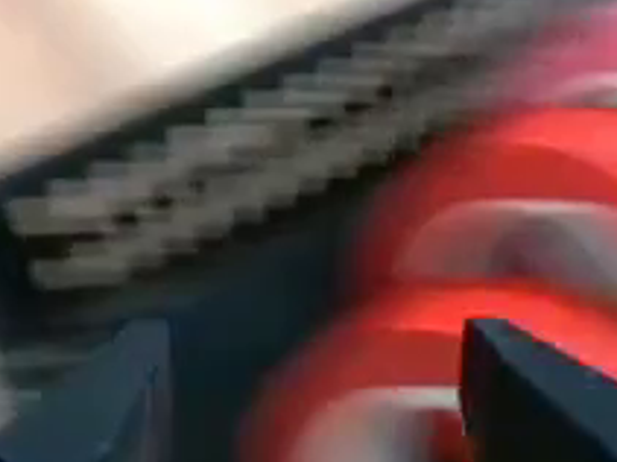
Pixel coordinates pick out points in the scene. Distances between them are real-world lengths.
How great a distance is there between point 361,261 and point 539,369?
90 millimetres

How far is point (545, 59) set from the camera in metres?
0.165

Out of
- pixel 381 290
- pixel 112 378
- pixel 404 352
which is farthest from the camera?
pixel 381 290

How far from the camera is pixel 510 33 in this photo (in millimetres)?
165

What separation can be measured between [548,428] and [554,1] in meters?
0.100

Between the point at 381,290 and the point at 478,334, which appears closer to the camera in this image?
the point at 478,334

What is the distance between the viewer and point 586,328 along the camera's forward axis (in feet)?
0.474

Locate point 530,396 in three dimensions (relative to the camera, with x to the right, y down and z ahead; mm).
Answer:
(20, 15, 88)

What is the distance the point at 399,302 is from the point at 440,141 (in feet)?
0.118

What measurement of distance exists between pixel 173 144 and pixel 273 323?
5.1 cm

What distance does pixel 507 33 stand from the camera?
165 mm

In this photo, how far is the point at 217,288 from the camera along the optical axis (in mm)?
185

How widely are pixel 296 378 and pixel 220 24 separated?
8.7 centimetres

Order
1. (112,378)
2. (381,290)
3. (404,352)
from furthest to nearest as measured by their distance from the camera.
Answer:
(381,290)
(404,352)
(112,378)

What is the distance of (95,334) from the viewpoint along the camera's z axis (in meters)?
0.177

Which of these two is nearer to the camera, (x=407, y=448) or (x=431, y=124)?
(x=407, y=448)

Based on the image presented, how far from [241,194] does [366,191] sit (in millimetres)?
29

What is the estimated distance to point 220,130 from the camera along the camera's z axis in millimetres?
149

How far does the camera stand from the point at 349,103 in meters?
0.161

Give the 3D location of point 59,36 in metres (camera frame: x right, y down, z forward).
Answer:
(-0.052, -0.041, 0.197)

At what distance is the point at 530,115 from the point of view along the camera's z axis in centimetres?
15.9

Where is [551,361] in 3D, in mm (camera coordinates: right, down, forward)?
(23, 12, 93)

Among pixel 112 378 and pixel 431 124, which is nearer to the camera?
pixel 112 378
